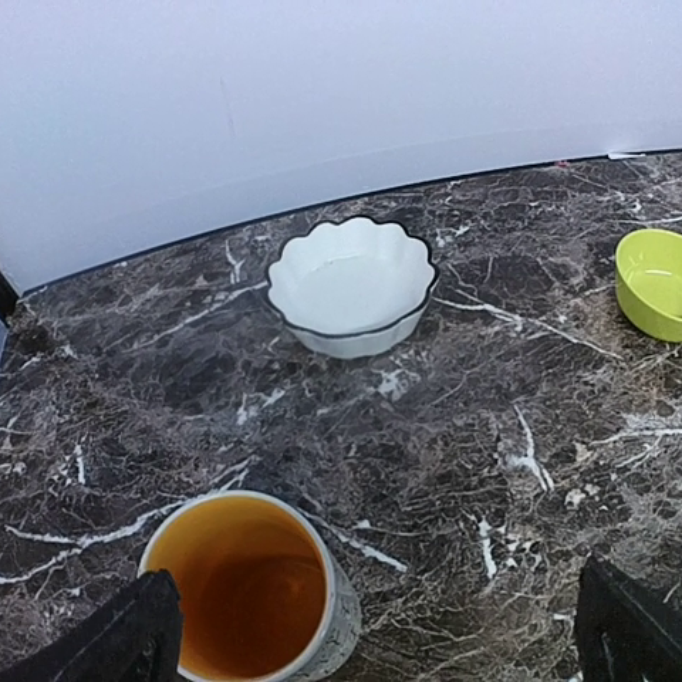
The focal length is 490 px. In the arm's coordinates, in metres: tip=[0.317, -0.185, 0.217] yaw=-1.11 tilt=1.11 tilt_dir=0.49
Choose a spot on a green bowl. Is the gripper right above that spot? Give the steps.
Green bowl: at (674, 290)
Where the gripper would land: (395, 653)
Offset right in the picture ≈ 0.269 m
Offset up in the picture ≈ 0.265 m
Picture right, in the arm's axes = (cos(yaw), sin(yaw)) = (cos(-1.11), sin(-1.11)) = (0.445, -0.896)
Picture up, in the arm's axes = (-sin(yaw), cos(yaw)) = (0.896, 0.445)
Move = offset right × picture right + offset up × picture up = 0.269 × (0.445, -0.896) + 0.265 × (0.896, 0.445) = (0.357, -0.123) m
New position = tip + move = (0.317, -0.185) + (0.357, -0.123) = (0.674, -0.308) m
Distance to move = √(0.357² + (-0.123)²) = 0.378 m
Lined up (within 0.02 m)? 0.378 ≥ 0.02, so no
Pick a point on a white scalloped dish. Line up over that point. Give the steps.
White scalloped dish: at (353, 283)
Where the gripper would land: (395, 653)
Offset right in the picture ≈ -0.028 m
Offset up in the picture ≈ 0.297 m
Picture right, in the arm's axes = (cos(yaw), sin(yaw)) = (cos(-1.11), sin(-1.11)) = (0.445, -0.896)
Picture up, in the arm's axes = (-sin(yaw), cos(yaw)) = (0.896, 0.445)
Move = offset right × picture right + offset up × picture up = -0.028 × (0.445, -0.896) + 0.297 × (0.896, 0.445) = (0.254, 0.157) m
New position = tip + move = (0.317, -0.185) + (0.254, 0.157) = (0.571, -0.028) m
Distance to move = √(0.254² + 0.157²) = 0.299 m
Lined up before moving (within 0.02 m)? 0.299 ≥ 0.02, so no
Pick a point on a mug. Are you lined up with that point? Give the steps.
Mug: at (270, 607)
Where the gripper would land: (395, 653)
Offset right in the picture ≈ -0.075 m
Offset up in the picture ≈ 0.026 m
Picture right, in the arm's axes = (cos(yaw), sin(yaw)) = (cos(-1.11), sin(-1.11)) = (0.445, -0.896)
Picture up, in the arm's axes = (-sin(yaw), cos(yaw)) = (0.896, 0.445)
Move = offset right × picture right + offset up × picture up = -0.075 × (0.445, -0.896) + 0.026 × (0.896, 0.445) = (-0.010, 0.079) m
New position = tip + move = (0.317, -0.185) + (-0.010, 0.079) = (0.307, -0.106) m
Distance to move = √((-0.010)² + 0.079²) = 0.080 m
Lined up (within 0.02 m)? 0.080 ≥ 0.02, so no
